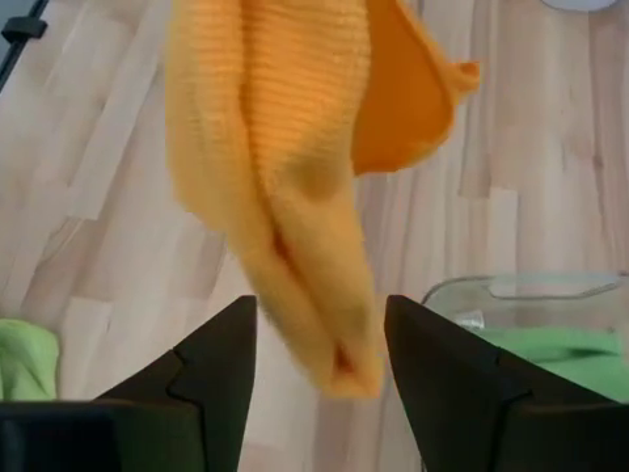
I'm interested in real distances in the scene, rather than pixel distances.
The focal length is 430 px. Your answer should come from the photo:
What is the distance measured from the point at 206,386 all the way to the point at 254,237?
41 millimetres

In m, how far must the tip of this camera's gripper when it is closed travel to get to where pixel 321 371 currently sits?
0.023

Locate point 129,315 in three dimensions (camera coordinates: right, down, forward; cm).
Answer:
(-16.9, 7.2, 37.5)

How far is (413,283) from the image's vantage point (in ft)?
1.208

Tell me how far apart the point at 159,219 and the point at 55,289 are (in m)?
0.118

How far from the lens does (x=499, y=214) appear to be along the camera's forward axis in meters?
0.386

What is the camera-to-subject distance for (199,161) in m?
0.093

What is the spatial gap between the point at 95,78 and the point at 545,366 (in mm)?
539

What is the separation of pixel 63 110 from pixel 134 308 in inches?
10.43

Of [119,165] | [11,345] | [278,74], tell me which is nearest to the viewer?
[278,74]

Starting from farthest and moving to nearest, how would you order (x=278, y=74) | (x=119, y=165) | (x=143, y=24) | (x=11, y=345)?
(x=143, y=24) → (x=119, y=165) → (x=11, y=345) → (x=278, y=74)

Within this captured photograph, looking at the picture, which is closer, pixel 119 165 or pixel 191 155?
pixel 191 155

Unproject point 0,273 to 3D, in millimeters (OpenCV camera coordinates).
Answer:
(-315, 37, 401)

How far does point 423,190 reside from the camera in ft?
1.313

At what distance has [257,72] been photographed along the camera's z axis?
0.082 m

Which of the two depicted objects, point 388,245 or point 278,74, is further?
point 388,245

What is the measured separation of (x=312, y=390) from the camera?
13.46 inches

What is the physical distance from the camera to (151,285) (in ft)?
1.262

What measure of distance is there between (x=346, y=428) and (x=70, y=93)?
1.549 ft

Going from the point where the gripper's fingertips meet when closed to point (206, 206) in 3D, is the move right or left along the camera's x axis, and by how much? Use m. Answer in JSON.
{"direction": "left", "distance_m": 0.029}

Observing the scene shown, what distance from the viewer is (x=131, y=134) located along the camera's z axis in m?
0.451

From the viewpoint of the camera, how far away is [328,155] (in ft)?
0.283

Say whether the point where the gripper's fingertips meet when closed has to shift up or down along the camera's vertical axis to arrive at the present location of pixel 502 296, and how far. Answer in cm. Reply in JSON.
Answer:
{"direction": "down", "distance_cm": 3.1}

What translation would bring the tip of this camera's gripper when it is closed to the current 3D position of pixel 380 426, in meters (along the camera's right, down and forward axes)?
(0.048, 0.128, 0.219)

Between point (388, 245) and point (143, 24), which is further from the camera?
point (143, 24)

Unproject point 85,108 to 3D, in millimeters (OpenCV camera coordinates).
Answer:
(-264, -148, 471)

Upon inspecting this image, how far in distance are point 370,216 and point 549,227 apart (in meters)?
0.153
